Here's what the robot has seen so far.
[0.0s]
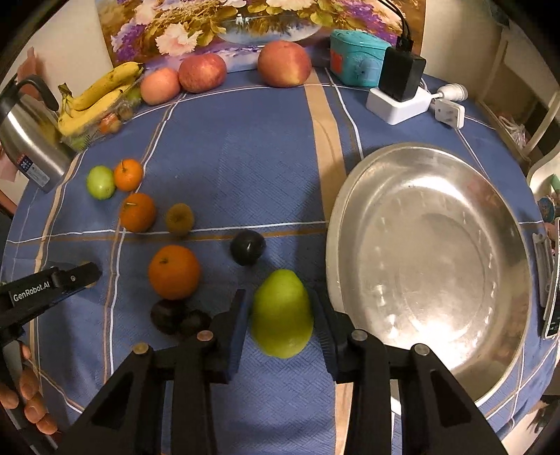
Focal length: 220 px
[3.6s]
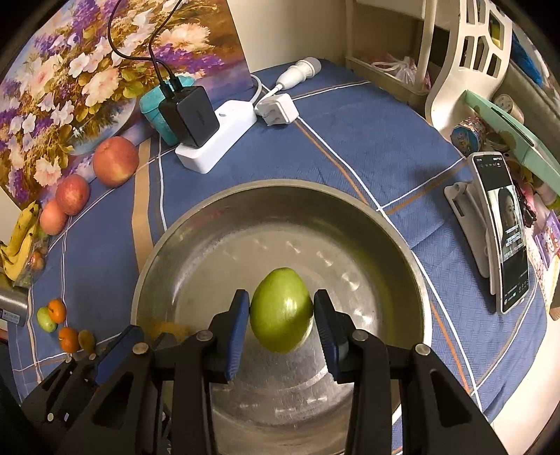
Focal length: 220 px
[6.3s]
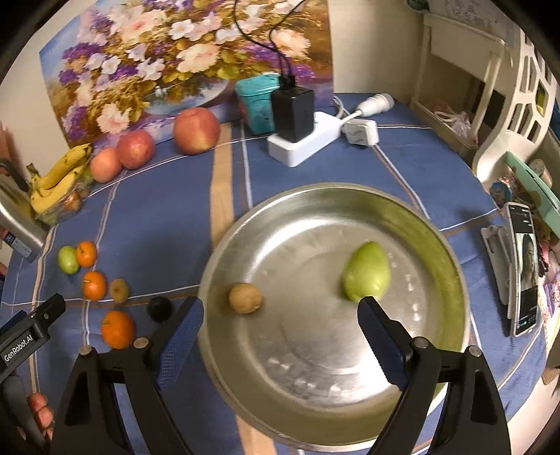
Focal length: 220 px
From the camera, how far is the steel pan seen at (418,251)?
The camera is 18 cm from the steel pan seen at (418,251).
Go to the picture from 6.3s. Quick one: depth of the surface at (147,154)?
31 cm, roughly.
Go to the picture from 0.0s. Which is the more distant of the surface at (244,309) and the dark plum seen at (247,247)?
My answer is the dark plum seen at (247,247).
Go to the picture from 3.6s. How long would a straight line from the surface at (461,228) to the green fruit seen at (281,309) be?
About 21 cm apart.
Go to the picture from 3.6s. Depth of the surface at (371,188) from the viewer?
Depth: 20 cm.
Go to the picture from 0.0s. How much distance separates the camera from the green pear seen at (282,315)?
That's 11 cm.
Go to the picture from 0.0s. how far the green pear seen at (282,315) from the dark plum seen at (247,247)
5 cm
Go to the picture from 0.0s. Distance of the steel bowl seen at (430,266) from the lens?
Close to 15 cm.
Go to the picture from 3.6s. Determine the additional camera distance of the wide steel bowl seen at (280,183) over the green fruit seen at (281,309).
7 cm.
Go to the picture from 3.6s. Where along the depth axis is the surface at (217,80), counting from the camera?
It's 28 cm away.
